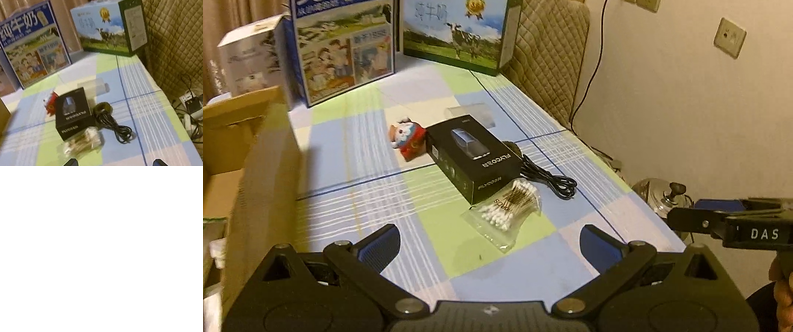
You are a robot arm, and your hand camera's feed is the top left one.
**Question:** Depth to the spot at pixel (32, 39), please.
[a] 47.8 in [b] 24.8 in
**Answer:** b

**Question:** Could you figure out which of the spot at pixel (152, 113) and the spot at pixel (143, 73) is farther away?
[a] the spot at pixel (143, 73) [b] the spot at pixel (152, 113)
**Answer:** a

**Question:** Let me check the distance from the spot at pixel (85, 45) to the spot at pixel (143, 73).
[a] 14.2 in [b] 7.1 in
**Answer:** a

**Question:** How far is the spot at pixel (101, 28) from where the picture was taken?
[a] 26.2 in [b] 42.9 in [c] 70.3 in [d] 115.2 in
**Answer:** a

**Question:** How far from the camera would you say the spot at pixel (14, 137) is?
[a] 17.9 in [b] 38.9 in
**Answer:** a

**Question:** From where this photo was taken, how far away is the spot at pixel (85, 45)?
[a] 45.8 in [b] 21.8 in [c] 66.3 in [d] 31.6 in
**Answer:** d

